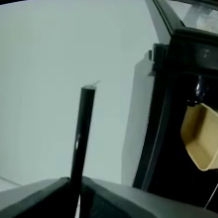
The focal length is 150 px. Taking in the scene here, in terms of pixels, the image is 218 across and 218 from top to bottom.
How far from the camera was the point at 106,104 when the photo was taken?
3.291 feet

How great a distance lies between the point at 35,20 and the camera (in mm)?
842

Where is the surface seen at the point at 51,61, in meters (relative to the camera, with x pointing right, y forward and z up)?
(-0.376, 0.931, 0.329)

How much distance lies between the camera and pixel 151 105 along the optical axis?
0.819ft

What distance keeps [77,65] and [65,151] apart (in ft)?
2.255

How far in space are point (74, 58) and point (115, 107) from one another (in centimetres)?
42.0

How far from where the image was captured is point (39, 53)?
91.7cm

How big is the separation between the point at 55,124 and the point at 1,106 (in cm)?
53.9

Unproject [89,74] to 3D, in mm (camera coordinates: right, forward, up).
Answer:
(-121, 948, 221)

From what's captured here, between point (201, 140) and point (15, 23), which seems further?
point (15, 23)

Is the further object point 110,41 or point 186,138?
point 110,41

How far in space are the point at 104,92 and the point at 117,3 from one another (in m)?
0.560

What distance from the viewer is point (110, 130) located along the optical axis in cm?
106.0

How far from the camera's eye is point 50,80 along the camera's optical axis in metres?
0.975

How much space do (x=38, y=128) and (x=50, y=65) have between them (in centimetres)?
52.5

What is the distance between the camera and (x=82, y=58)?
0.917m

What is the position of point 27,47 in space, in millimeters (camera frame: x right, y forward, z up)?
(-564, 907, 439)

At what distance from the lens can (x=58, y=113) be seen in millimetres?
1052

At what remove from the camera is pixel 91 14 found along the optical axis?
0.825 meters

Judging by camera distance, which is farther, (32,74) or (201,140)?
(32,74)

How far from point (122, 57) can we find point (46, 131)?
795mm

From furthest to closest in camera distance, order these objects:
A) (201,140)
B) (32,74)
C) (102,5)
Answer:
(32,74)
(102,5)
(201,140)

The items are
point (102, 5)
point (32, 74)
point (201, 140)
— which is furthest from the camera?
point (32, 74)
